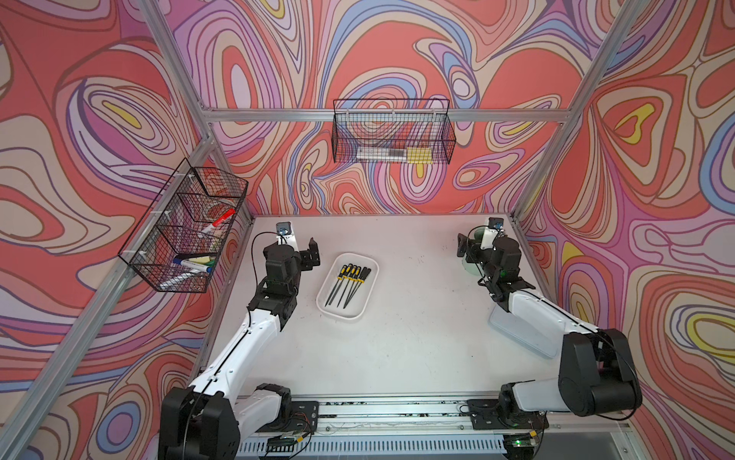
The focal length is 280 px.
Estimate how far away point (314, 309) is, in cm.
88.6
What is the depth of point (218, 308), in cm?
100.5
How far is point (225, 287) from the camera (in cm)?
106.4
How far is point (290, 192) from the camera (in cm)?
117.7
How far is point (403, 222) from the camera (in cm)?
125.7
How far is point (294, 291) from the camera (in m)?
0.65
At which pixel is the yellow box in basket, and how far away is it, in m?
(426, 154), 0.931 m
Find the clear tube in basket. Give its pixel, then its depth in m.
(399, 154), 0.832 m
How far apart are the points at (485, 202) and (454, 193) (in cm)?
16.6
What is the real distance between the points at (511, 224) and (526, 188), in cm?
16.2
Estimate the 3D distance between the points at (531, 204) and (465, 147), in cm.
40.4
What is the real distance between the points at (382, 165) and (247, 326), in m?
0.78
